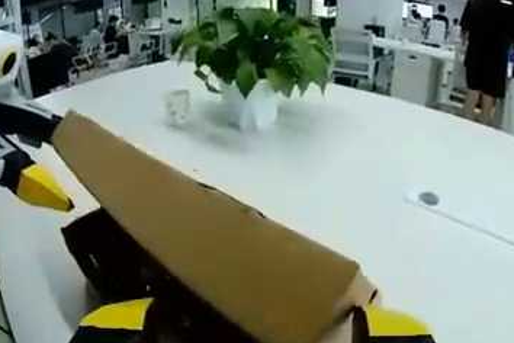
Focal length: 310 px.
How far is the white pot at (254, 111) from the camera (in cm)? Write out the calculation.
Real span ≈ 13.0 cm
Opposite edges: (225, 108), (277, 103)
Apparent span = √((277 − 225)² + (108 − 103)²) = 52 px
Distance from the camera = focal length × real span / apparent span = 310 × 13.0 / 52 = 77.5 cm
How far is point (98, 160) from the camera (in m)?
0.19
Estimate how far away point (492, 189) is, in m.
0.49
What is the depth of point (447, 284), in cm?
31.0
